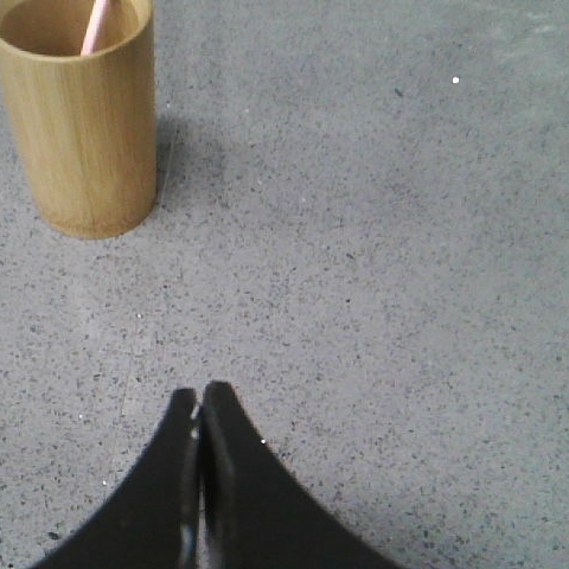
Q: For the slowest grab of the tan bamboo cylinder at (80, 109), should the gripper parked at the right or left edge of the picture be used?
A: Right.
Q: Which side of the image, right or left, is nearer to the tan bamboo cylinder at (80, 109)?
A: Left.
